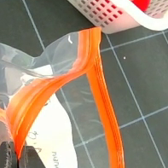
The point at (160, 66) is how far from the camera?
534 mm
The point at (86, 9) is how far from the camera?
471 mm
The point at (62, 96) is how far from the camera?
436 mm
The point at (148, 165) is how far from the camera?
467 mm
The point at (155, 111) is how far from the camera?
502 mm
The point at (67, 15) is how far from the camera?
481 mm
